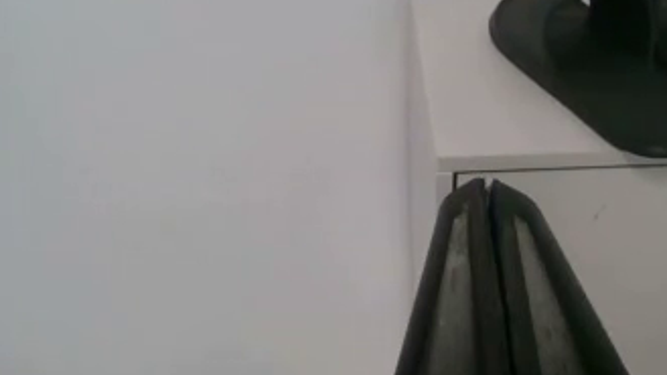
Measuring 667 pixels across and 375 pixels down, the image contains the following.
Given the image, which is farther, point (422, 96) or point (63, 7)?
point (63, 7)

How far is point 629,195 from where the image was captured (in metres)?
0.29

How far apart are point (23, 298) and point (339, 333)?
0.30 meters

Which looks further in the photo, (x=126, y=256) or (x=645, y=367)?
(x=126, y=256)

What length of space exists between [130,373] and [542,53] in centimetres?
57.7

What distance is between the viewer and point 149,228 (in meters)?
0.61

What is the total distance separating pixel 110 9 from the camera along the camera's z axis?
0.51m

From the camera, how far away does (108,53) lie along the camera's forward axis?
525 mm

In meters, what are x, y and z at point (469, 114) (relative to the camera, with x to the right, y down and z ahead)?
(0.065, -0.035, 0.312)

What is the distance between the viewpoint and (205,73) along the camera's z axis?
0.53m

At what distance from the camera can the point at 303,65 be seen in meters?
0.52

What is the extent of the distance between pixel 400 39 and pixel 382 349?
1.124 ft

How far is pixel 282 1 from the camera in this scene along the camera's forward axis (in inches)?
19.57

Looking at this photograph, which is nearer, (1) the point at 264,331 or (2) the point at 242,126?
(2) the point at 242,126

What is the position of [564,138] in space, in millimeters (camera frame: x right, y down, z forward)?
(105, -23, 289)

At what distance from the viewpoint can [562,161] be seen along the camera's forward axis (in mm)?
282

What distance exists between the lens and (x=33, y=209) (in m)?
0.61

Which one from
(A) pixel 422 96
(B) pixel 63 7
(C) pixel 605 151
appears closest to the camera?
(C) pixel 605 151

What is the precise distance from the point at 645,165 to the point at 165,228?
0.44 metres

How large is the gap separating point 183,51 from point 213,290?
242 mm

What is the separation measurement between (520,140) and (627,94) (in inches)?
2.49

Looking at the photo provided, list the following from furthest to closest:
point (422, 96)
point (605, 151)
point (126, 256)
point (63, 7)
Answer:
point (126, 256) > point (63, 7) > point (422, 96) > point (605, 151)

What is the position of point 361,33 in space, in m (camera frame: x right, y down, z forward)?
(0.023, -0.116, 0.507)
